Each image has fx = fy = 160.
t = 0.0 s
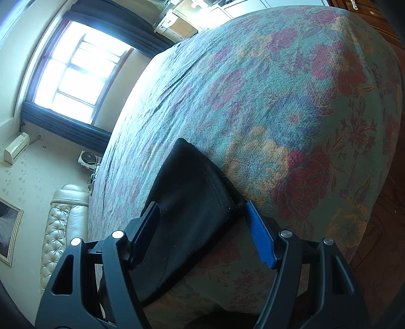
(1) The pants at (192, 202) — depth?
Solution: about 8 inches
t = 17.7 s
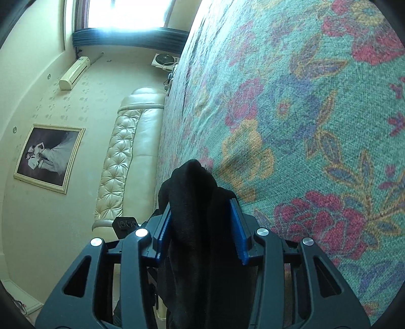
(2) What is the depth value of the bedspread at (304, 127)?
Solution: about 3 inches
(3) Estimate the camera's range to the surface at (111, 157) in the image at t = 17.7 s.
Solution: about 54 inches
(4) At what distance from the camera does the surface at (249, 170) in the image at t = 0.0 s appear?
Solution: about 7 inches
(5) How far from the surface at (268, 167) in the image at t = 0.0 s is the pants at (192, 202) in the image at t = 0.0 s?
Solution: about 4 inches
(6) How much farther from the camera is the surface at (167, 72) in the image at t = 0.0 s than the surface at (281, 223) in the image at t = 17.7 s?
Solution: 20 inches
